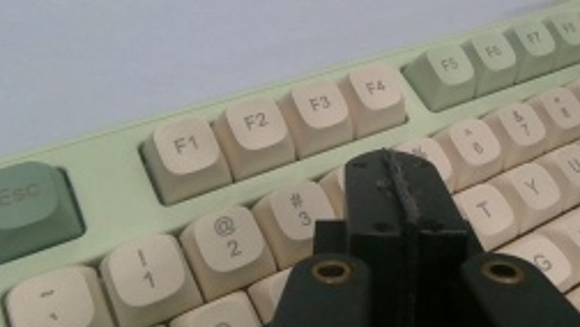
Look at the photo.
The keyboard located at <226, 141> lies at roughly 131 millimeters from the camera.
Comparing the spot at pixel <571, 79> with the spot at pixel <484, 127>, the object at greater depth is the spot at pixel <571, 79>.
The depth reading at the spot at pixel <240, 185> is 131 millimeters.
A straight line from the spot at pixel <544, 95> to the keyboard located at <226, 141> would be 101 millimeters long.
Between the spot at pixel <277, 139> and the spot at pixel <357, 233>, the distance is 59 millimeters.
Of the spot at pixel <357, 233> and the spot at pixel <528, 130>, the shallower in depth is the spot at pixel <357, 233>.
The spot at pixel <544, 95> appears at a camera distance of 154 millimeters.
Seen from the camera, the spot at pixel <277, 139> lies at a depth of 131 millimeters.
